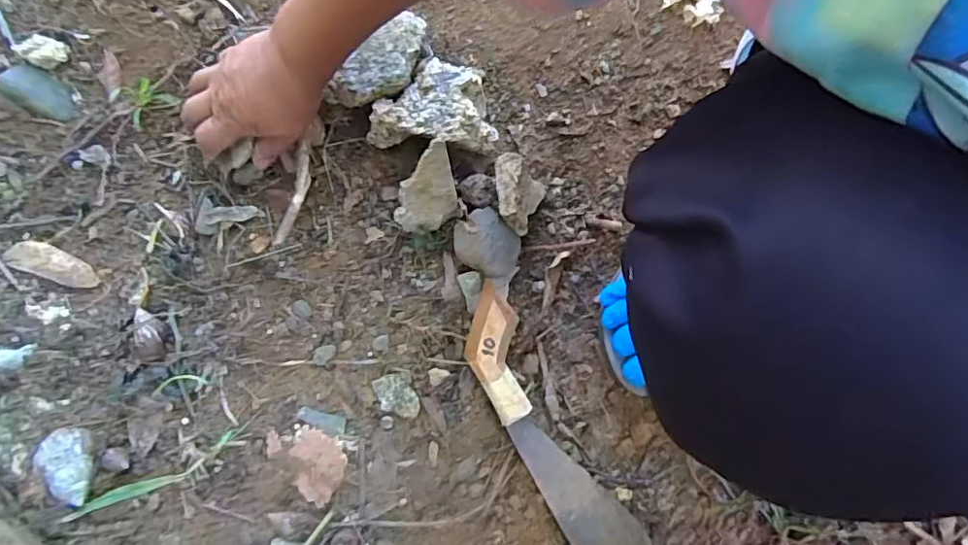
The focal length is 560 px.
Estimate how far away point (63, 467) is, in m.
0.43
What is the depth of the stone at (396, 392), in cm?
49.4
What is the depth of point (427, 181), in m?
0.49
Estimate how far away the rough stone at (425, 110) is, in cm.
51.9
